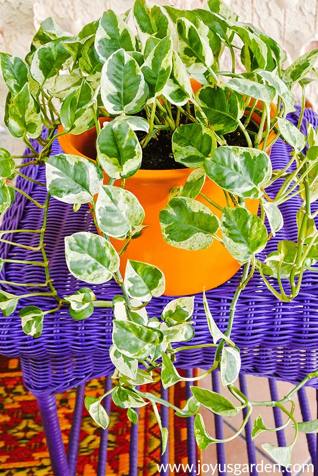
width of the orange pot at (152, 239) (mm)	210
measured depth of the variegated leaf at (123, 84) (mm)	532
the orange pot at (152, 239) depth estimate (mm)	658
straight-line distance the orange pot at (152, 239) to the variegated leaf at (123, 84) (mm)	183
